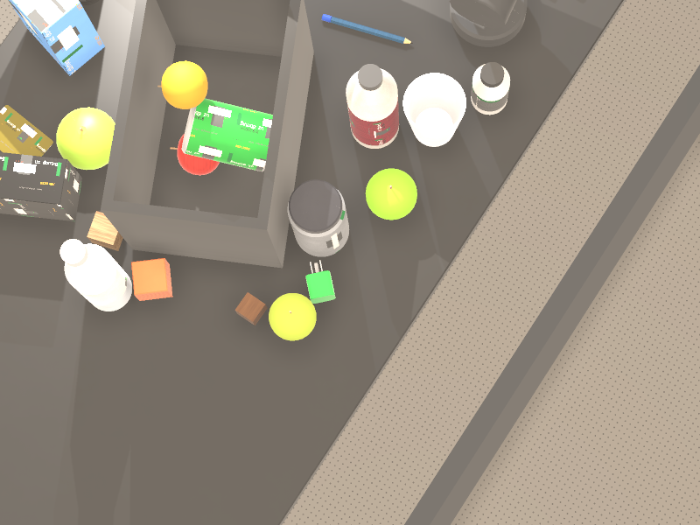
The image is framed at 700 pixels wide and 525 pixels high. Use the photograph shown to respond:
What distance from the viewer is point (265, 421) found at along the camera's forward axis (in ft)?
6.819

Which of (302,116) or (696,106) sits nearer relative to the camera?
(696,106)

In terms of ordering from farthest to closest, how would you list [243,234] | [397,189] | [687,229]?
[687,229]
[397,189]
[243,234]

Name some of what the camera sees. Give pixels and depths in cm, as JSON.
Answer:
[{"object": "bottle", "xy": [373, 107], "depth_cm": 199.2}, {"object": "pencil", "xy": [365, 29], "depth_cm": 217.4}]

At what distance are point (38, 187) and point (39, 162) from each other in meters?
0.033

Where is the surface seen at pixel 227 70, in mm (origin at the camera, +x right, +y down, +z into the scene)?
(-165, -258, 2176)

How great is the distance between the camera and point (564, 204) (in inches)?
119.58

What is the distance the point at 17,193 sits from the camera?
2.058 metres

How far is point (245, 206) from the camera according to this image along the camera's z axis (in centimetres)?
213.6

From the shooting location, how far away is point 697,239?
3.013m

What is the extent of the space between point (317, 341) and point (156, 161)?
0.324 metres

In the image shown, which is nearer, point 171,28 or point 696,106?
point 696,106

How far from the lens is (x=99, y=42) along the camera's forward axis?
2169mm

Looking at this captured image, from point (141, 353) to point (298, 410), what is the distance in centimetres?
21.9

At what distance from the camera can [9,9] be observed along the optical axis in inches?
124.65

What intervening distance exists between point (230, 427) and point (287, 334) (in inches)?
5.62

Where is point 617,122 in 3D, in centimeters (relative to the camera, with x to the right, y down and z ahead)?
(50.6, -26.4, 306.6)

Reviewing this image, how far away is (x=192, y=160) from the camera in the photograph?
2094mm
